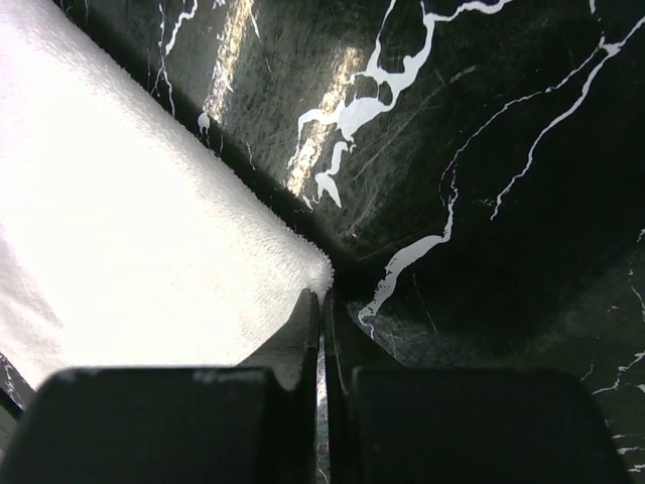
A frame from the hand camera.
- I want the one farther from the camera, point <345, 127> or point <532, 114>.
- Point <345, 127>
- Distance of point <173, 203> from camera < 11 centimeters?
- No
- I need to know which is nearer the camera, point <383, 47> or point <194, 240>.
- Point <383, 47>
